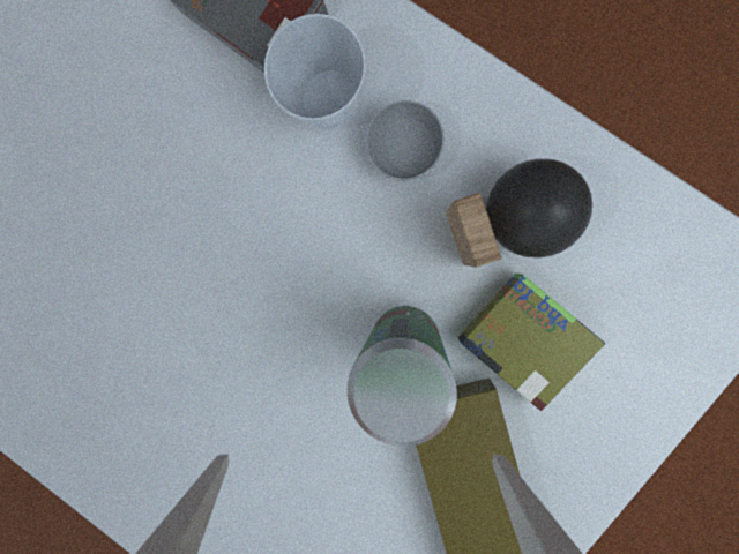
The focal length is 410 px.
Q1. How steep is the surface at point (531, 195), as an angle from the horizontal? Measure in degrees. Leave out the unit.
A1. 23

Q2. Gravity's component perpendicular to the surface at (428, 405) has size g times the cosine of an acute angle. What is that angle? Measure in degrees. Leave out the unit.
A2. 0

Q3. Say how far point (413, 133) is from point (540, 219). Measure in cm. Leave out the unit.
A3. 12.3

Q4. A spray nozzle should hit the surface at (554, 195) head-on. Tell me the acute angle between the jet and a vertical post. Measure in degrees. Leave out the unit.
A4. 8

